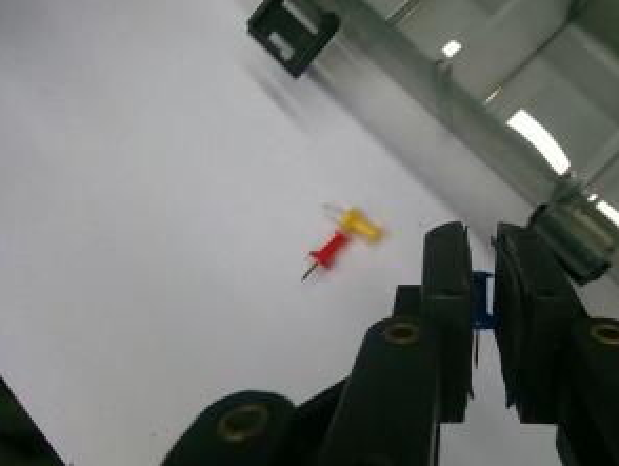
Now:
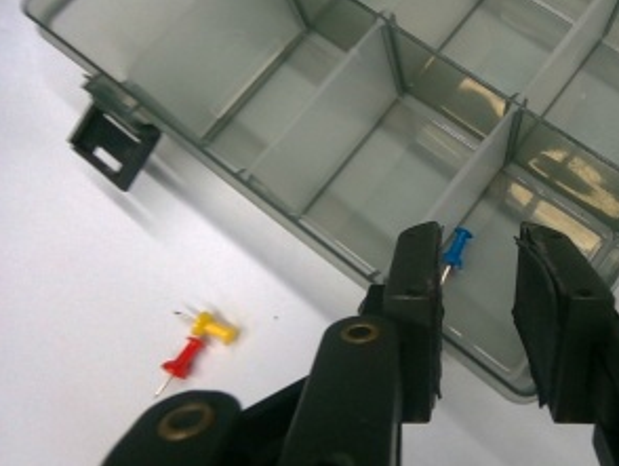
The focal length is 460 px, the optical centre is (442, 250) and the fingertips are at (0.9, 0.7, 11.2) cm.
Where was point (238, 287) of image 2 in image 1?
[386, 190]
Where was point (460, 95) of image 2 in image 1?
out of view
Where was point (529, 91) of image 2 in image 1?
out of view
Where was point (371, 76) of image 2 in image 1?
out of view
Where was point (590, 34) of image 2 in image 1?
out of view
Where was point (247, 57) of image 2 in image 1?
out of view
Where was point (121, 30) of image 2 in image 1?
out of view
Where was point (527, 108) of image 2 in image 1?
out of view
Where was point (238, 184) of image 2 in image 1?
[421, 80]
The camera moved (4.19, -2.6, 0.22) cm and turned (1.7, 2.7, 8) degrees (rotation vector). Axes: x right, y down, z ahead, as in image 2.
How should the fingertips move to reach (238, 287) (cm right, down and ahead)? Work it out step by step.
Same point in image 1: (386, 190)
Lens distortion: small
Without the rotation = (386, 190) rotated by (-1.7, -2.7, -8) degrees = (357, 213)
Shift in x = 357 - 238 = 119 px
Pixels from centre = 357 - 442 = -85 px
Depth = (focal length * move right - pixels from centre * move ahead) / shift = (460 * 4.19 - (-85) * 0.22) / 119 = (1927.4 - (-18.7)) / 119 = 1946.1 / 119 = 16.4 cm
Right of the camera = (x - centre x) * depth / focal length = (238 - 442) * 16.4 / 460 = -7.3 cm
Down from the camera = (y - centre y) * depth / focal length = (287 - 250) * 16.4 / 460 = 1.3 cm
From the fingertips = (right, down, depth) - fingertips = (-7.3, 1.3, 16.4) - (0.9, 0.7, 11.2) = (-8.2, 0.6, 5.2) cm
Is that point where the fingertips would close? no
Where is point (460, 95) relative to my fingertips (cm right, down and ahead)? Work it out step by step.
Same point in image 1: out of view, so can't triangulate
Estimated depth: about 14.6 cm
Right of the camera = (x - centre x) * depth / focal length = (460 - 442) * 14.6 / 460 = 0.6 cm
Down from the camera = (y - centre y) * depth / focal length = (95 - 250) * 14.6 / 460 = -4.9 cm
From the fingertips = (right, down, depth) - fingertips = (0.6, -4.9, 14.6) - (0.9, 0.7, 11.2) = (-0.3, -5.6, 3.4) cm
Is that point where the fingertips would close? no
